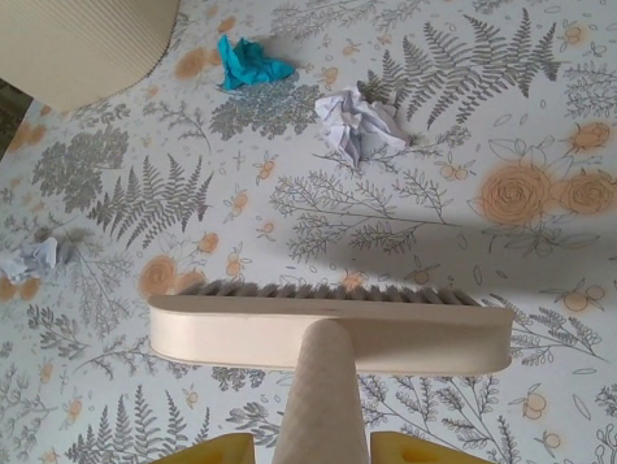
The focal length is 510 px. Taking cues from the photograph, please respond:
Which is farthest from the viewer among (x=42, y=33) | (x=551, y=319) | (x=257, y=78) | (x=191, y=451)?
(x=42, y=33)

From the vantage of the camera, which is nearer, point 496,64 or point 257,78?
point 496,64

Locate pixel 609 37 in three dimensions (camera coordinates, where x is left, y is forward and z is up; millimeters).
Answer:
(-196, 337, 127)

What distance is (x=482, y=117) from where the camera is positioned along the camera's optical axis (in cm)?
35.5

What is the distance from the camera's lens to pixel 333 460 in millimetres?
86

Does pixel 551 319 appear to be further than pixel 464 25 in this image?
No

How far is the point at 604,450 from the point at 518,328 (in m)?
0.07

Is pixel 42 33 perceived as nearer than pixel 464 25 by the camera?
No

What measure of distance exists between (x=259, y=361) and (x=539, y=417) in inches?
6.45

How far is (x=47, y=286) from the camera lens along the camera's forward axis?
1.654 ft

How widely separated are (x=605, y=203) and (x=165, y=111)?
41.0 centimetres

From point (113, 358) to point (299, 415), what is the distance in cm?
36.3

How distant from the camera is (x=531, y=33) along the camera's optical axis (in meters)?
0.37

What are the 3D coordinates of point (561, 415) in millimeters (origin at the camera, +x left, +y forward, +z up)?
(-133, 260, -96)

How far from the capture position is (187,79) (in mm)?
532

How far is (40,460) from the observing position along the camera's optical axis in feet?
1.36

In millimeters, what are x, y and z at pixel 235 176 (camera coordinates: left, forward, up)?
(63, 442, 48)

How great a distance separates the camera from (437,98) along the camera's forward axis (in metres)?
0.38

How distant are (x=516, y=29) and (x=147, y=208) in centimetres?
34.4

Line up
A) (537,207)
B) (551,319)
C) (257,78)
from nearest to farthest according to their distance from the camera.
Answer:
1. (551,319)
2. (537,207)
3. (257,78)

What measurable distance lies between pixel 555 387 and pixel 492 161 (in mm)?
148

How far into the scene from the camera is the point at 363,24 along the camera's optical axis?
44.7 cm

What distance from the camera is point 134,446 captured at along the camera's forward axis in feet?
1.23
